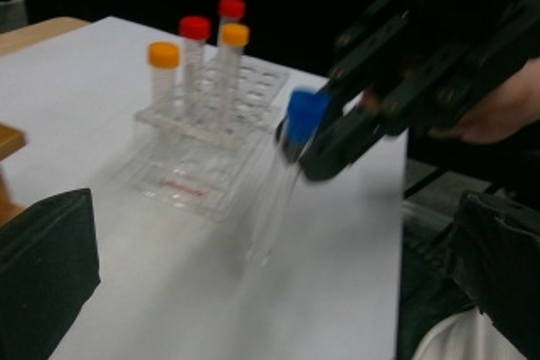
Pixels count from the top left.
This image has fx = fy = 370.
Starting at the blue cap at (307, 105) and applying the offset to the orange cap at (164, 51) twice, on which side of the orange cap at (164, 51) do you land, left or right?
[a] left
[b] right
[a] left

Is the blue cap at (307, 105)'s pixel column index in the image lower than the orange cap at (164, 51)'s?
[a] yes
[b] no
[b] no

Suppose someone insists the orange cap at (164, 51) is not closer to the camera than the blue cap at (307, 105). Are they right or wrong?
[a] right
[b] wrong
[a] right

